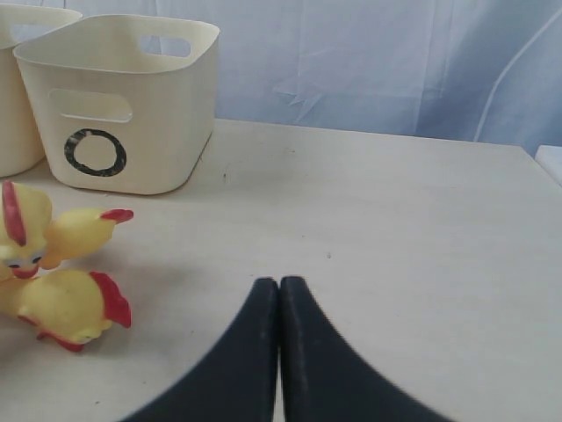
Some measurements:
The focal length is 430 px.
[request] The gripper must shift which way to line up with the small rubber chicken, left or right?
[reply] left
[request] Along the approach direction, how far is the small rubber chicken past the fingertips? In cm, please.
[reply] 15.0
